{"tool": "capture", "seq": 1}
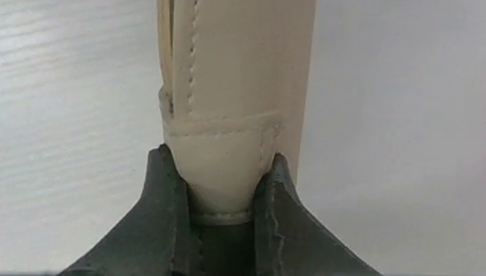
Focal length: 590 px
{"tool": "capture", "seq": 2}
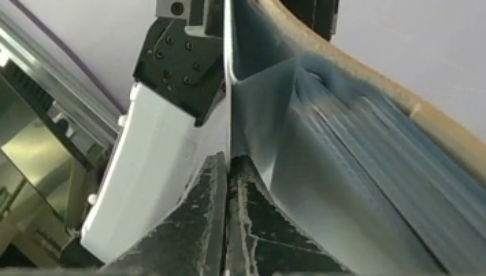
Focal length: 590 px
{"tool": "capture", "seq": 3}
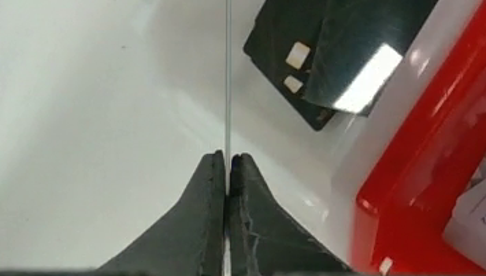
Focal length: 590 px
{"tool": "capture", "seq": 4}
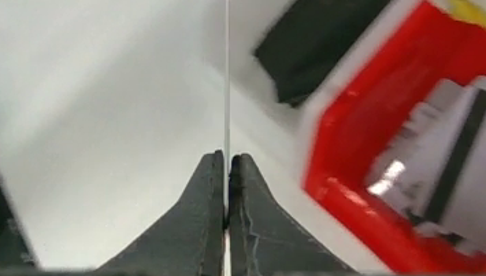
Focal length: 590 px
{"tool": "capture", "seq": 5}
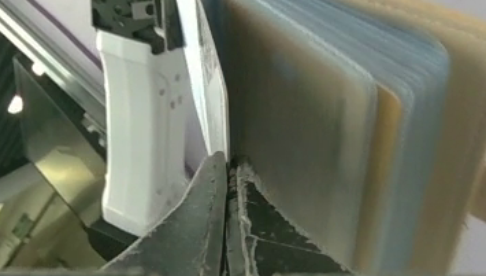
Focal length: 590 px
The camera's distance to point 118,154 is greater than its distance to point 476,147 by 339 millimetres.
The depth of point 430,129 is 134 millimetres.
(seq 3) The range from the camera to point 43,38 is 391 millimetres.
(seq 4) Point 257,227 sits 96 millimetres from the camera.
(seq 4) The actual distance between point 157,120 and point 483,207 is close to 245 millimetres.
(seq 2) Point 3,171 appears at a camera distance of 4878 millimetres.
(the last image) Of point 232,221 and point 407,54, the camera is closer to point 232,221.
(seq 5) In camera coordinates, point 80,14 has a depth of 847 millimetres.
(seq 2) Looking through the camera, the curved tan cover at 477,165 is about 111 millimetres away.
